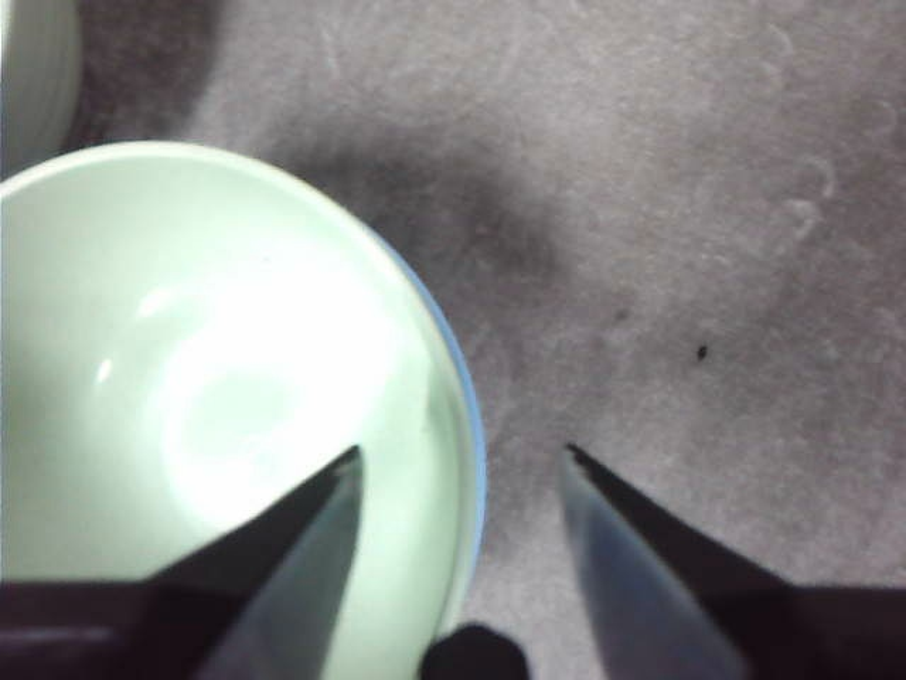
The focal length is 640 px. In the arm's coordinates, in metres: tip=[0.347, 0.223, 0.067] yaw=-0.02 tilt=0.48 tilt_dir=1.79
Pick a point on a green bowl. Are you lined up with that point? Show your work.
Green bowl: at (213, 411)
Where the gripper would land: (463, 461)
Gap right in the image ≈ -0.080 m
Gap up in the image ≈ 0.008 m
Image right, in the arm's axes = (cos(yaw), sin(yaw)) = (cos(-0.02), sin(-0.02)) = (1.000, -0.020)
Image up, in the arm's axes = (-sin(yaw), cos(yaw)) = (0.020, 1.000)
Move = gap right × image right + gap up × image up = -0.080 × (1.000, -0.020) + 0.008 × (0.020, 1.000) = (-0.080, 0.010) m
Target = tip + move = (0.347, 0.223) + (-0.080, 0.010) = (0.267, 0.233) m
Distance to move = √((-0.080)² + 0.010²) = 0.081 m
Lined up (within 0.02 m)? 0.081 ≥ 0.02, so no
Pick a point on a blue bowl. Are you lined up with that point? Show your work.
Blue bowl: at (476, 449)
Where the gripper would land: (463, 461)
Gap right in the image ≈ 0.002 m
Gap up in the image ≈ 0.002 m
Image right, in the arm's axes = (cos(yaw), sin(yaw)) = (cos(-0.02), sin(-0.02)) = (1.000, -0.020)
Image up, in the arm's axes = (-sin(yaw), cos(yaw)) = (0.020, 1.000)
Move = gap right × image right + gap up × image up = 0.002 × (1.000, -0.020) + 0.002 × (0.020, 1.000) = (0.002, 0.002) m
Target = tip + move = (0.347, 0.223) + (0.002, 0.002) = (0.349, 0.225) m
Distance to move = √(0.002² + 0.002²) = 0.003 m
Lined up (within 0.02 m)? 0.003 < 0.02, so yes
